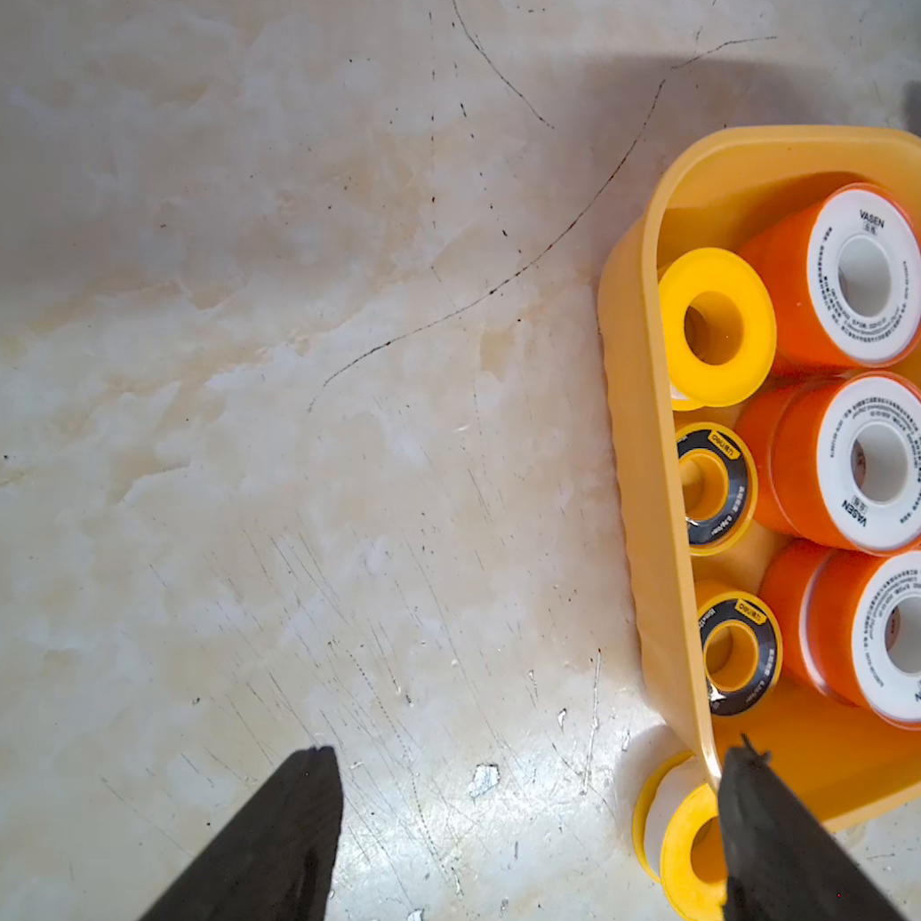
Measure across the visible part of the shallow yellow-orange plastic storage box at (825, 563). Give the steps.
Real size: about 24.2 cm
Endpoints: (774, 126), (856, 822)
Size in the image = sqrt((856 - 774)^2 + (822 - 126)^2) = 701 px
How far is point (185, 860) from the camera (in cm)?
21.3
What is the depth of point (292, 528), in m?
0.22
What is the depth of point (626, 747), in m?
0.27
